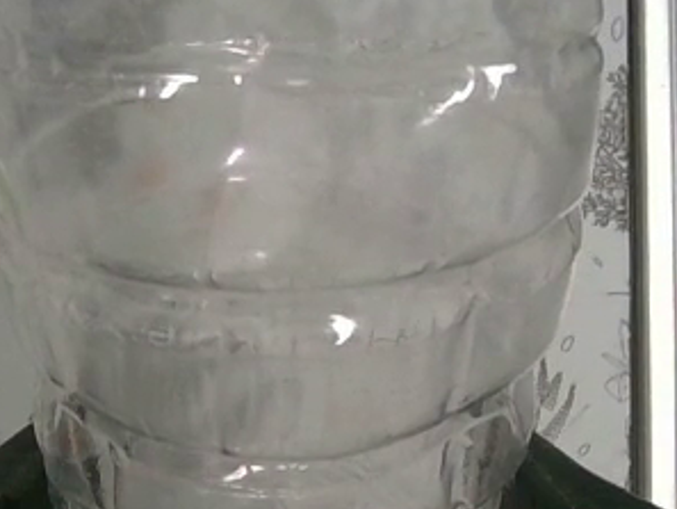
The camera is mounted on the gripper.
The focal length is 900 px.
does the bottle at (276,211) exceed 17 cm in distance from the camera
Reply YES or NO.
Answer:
NO.
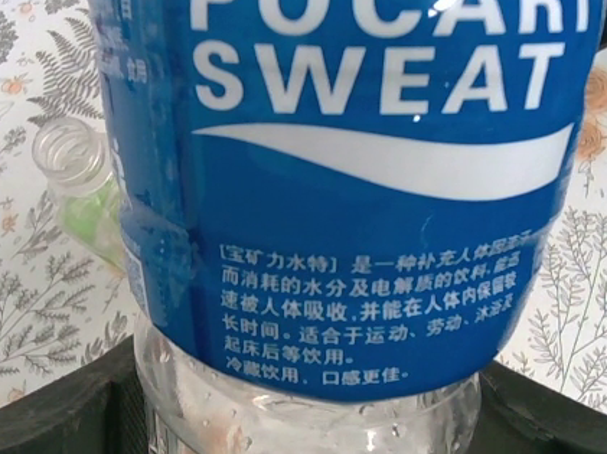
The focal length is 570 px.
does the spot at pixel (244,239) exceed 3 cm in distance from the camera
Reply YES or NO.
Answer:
YES.
